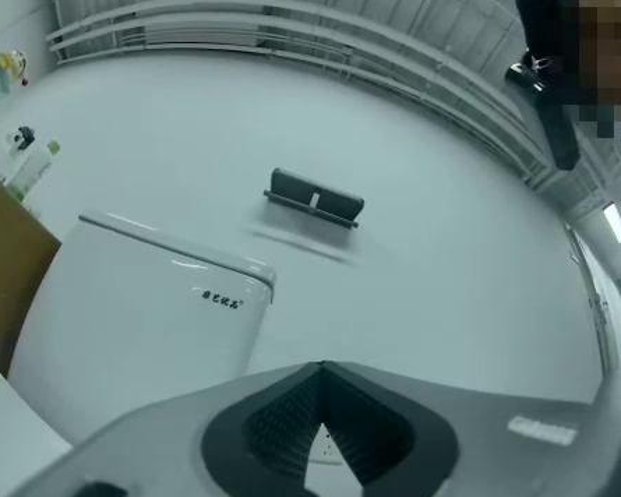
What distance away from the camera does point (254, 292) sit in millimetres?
255

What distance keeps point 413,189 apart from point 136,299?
999 millimetres

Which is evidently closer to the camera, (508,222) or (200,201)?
(200,201)

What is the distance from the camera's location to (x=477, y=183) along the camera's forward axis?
3.668 ft

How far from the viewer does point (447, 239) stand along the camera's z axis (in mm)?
766

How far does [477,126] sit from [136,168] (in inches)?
94.64

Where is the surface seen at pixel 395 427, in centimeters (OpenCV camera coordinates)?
(2.9, 6.2, 5.5)

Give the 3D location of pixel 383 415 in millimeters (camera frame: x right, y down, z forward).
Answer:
(26, 61, 62)

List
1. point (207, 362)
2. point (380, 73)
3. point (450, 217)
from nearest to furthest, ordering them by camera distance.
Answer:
1. point (207, 362)
2. point (450, 217)
3. point (380, 73)

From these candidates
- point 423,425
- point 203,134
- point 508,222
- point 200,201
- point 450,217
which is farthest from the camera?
point 508,222

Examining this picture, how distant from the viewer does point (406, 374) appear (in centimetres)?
47.9

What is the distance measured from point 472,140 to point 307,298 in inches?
85.90

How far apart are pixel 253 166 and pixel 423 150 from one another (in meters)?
1.002

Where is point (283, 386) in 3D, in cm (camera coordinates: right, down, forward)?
(-1.2, 6.0, 8.1)

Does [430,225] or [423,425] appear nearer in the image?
[423,425]

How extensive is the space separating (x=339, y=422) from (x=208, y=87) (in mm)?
1496

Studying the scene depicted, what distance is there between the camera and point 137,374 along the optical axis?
0.177 metres

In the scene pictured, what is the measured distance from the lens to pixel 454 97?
1337mm

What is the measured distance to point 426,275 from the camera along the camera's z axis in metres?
0.652

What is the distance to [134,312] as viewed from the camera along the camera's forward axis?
209mm

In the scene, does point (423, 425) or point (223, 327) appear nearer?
point (423, 425)

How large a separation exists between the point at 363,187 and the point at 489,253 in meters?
0.677

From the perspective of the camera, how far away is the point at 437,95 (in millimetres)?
1385
